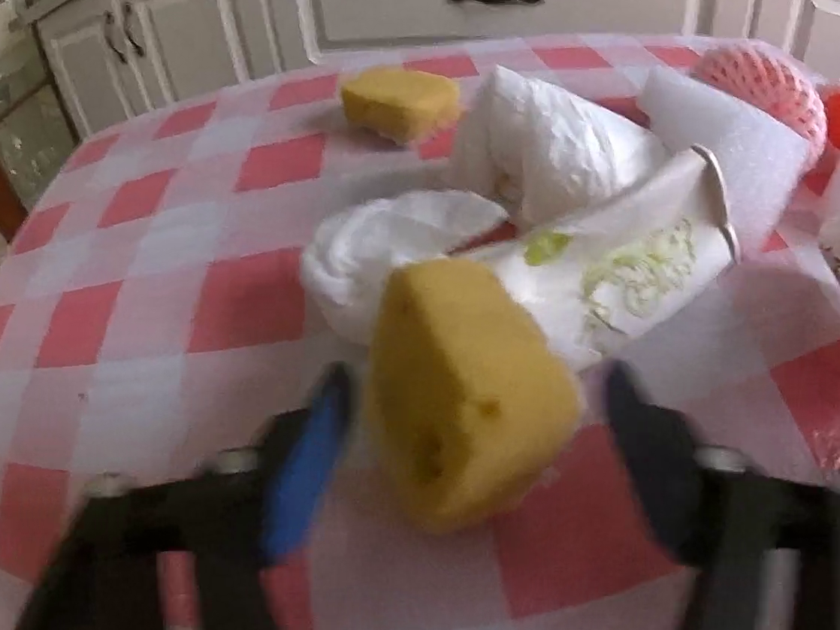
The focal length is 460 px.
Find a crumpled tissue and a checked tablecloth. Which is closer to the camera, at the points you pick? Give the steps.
Crumpled tissue: pixel (392, 248), depth ≈ 13.5 cm
Checked tablecloth: pixel (129, 286), depth ≈ 19.5 cm
Comparison: 13.5 < 19.5
Closer: crumpled tissue
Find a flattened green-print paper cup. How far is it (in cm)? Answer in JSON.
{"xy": [630, 270], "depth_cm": 14.6}
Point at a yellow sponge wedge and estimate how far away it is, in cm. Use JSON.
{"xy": [463, 397], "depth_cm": 8.5}
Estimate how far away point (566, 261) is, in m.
0.14
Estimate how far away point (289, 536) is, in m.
0.07
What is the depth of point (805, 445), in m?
0.13
